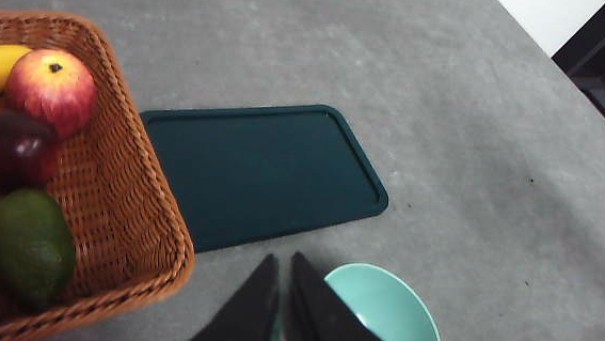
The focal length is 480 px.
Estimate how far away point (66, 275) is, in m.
0.338
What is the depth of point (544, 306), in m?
0.570
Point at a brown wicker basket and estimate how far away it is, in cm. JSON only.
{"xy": [147, 216], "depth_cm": 38.8}
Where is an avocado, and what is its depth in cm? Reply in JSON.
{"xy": [30, 245], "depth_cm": 32.4}
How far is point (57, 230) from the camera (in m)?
0.339
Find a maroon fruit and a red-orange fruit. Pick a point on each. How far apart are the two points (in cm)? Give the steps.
Maroon fruit: at (10, 150), depth ≈ 35.6 cm
Red-orange fruit: at (51, 89), depth ≈ 39.0 cm
Offset in the image plane ≈ 5.1 cm
Depth offset = 39.0 - 35.6 = 3.4 cm
Total distance = √(offset in the image plane² + depth offset²) = √(5.1² + 3.4²) = 6.1 cm
